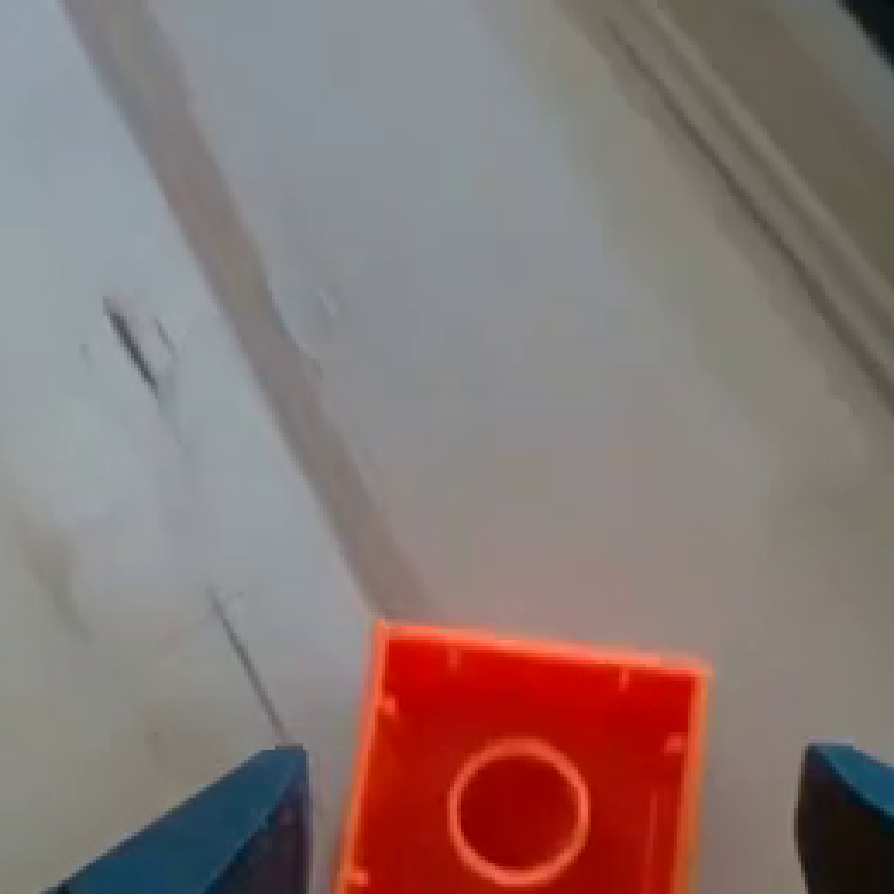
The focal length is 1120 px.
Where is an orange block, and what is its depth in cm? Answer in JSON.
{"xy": [514, 878], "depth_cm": 10.2}
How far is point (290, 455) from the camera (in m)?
0.14
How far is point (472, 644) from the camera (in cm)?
10.7
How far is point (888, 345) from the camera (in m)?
0.14
